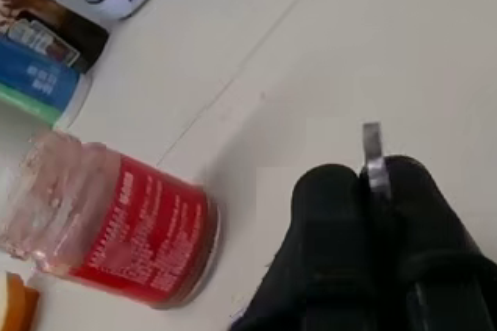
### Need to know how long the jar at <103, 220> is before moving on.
The longest measurement of the jar at <103, 220> is around 8.5 cm.

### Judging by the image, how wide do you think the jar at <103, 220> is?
The true width of the jar at <103, 220> is 5.2 cm.

